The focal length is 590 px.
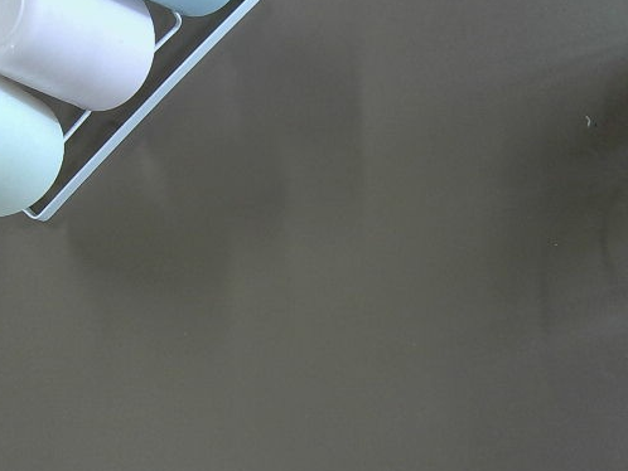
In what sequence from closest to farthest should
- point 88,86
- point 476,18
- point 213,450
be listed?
point 88,86 → point 213,450 → point 476,18

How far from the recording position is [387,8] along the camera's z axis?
0.42m

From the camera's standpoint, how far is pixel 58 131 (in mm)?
321

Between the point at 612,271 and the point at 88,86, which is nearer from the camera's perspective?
the point at 88,86

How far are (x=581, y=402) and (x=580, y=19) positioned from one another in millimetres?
262

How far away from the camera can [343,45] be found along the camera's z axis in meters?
0.42

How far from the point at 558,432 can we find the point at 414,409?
94 millimetres

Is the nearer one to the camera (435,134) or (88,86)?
(88,86)

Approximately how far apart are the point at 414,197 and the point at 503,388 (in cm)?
14.0

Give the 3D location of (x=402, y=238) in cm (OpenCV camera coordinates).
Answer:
(6.0, 0.2, 40.2)

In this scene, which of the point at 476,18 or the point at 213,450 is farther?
the point at 476,18

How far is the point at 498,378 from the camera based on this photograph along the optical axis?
1.289 ft

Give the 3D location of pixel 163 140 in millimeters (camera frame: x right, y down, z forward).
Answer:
(-106, -67, 408)

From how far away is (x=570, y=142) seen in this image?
40.9 cm

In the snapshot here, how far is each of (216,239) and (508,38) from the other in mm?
247

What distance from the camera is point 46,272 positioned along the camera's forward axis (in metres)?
0.40

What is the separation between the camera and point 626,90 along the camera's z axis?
0.41 meters

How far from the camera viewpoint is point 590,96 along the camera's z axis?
413 millimetres

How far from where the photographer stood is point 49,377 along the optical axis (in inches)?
15.39

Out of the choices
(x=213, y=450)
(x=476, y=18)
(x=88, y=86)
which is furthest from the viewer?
(x=476, y=18)

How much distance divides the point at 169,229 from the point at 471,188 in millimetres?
209

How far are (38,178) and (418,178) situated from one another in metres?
0.24

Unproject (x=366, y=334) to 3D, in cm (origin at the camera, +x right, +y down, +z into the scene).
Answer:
(3.5, 6.6, 39.5)
